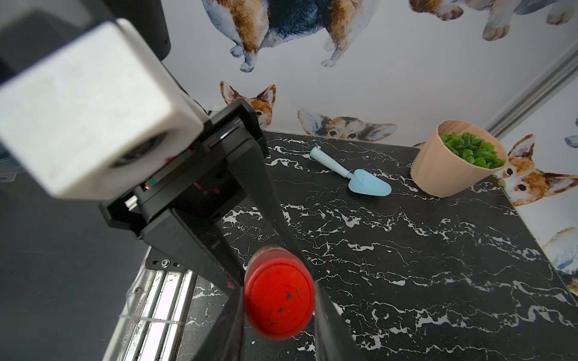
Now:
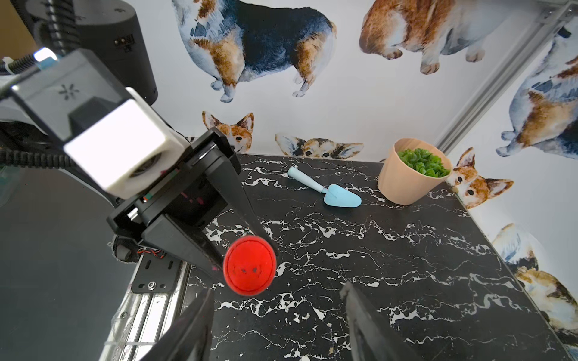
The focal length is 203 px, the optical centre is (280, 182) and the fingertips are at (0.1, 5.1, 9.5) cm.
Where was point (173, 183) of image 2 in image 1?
[184, 169]
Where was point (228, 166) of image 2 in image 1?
[256, 153]
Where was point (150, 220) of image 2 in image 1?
[151, 215]
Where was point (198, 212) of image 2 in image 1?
[213, 204]
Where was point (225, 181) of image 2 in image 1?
[250, 171]
